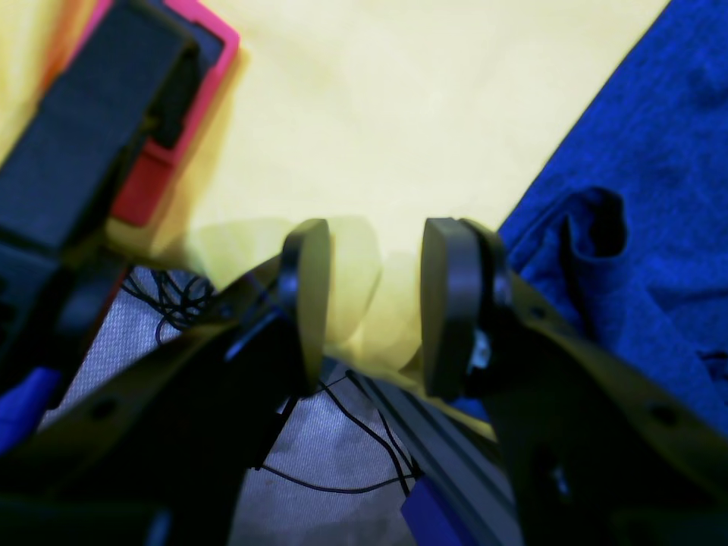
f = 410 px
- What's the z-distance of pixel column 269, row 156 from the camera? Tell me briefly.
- Close to 4.9 inches.
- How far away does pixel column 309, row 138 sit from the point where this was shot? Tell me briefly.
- Roughly 5.0 inches from the viewpoint.
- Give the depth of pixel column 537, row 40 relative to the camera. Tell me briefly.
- 5.7 inches, roughly.
